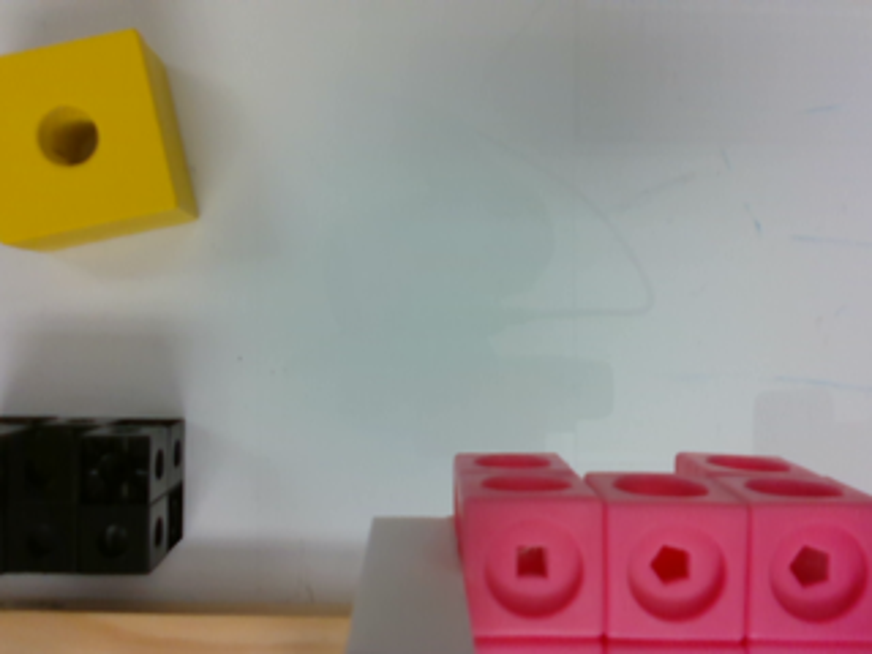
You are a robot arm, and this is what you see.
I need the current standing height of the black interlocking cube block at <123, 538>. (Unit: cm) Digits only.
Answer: 3.6
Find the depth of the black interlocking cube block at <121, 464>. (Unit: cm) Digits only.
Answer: 22.9
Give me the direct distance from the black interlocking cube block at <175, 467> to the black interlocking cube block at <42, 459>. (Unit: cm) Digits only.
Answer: 3.8
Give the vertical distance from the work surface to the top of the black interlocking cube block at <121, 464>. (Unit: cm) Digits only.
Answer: 3.5
